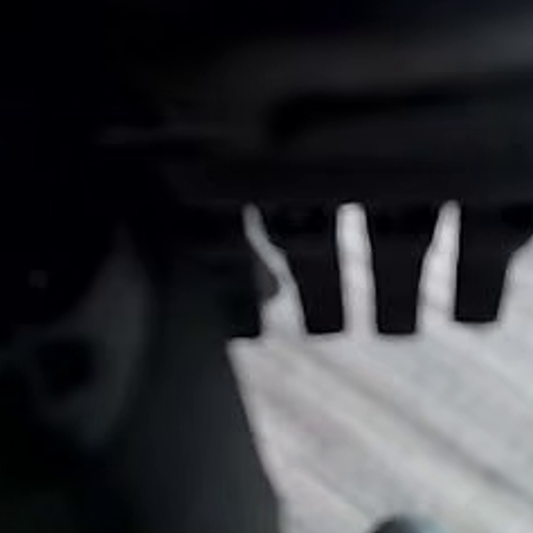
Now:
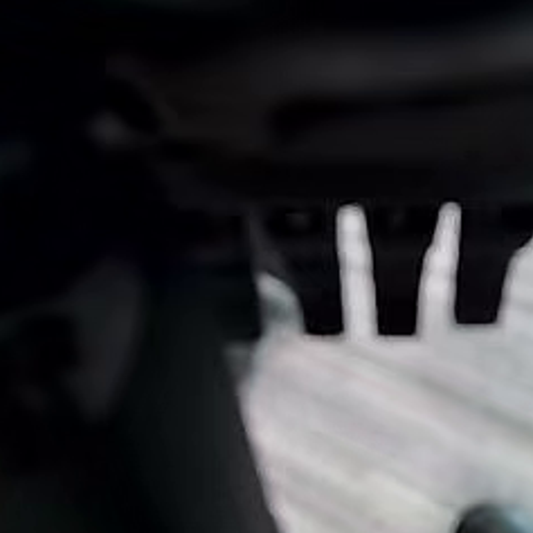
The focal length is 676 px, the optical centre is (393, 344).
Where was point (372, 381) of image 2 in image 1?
[311, 379]
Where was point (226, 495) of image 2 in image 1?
on the gripper
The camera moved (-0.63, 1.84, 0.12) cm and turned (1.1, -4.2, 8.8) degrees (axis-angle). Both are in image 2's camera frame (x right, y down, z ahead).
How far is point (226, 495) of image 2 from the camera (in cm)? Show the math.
Match in image 1: it moves with the camera, so can't triangulate
Estimated depth ≈ 9.0 cm
